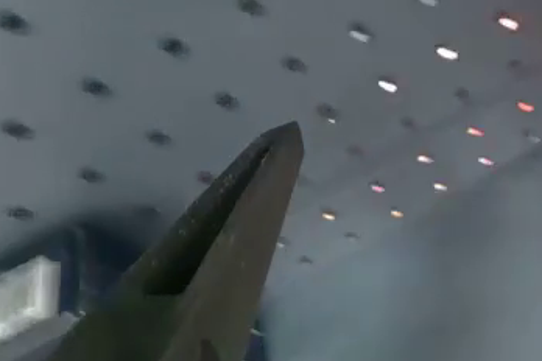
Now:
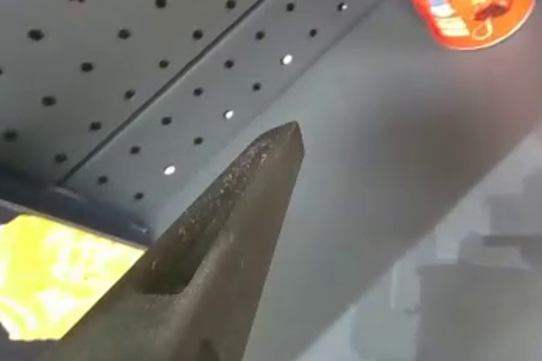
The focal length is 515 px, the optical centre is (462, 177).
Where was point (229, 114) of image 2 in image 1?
[396, 213]
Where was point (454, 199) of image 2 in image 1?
out of view
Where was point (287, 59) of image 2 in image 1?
[485, 161]
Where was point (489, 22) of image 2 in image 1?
out of view
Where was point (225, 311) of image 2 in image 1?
on the gripper
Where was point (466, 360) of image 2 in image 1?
out of view
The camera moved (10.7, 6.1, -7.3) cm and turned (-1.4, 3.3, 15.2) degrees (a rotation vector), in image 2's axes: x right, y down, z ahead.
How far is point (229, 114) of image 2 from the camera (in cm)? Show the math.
In image 1: (396, 213)
Lens distortion: small
With the camera's turn undone = (396, 213) rotated by (1.4, -3.3, -15.2) degrees = (376, 221)
Parallax in x = 376 - 229 = 147 px
Pixels from centre = 376 - 462 = -86 px
Depth = (focal length × move right - pixels from centre × move ahead) / parallax = (515 × 10.7 - (-86) × (-7.3)) / 147 = (5510.5 - 627.8) / 147 = 4882.7 / 147 = 33.2 cm
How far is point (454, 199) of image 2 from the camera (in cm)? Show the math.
In image 1: out of view, so can't triangulate
Depth by eye ≈ 23.4 cm
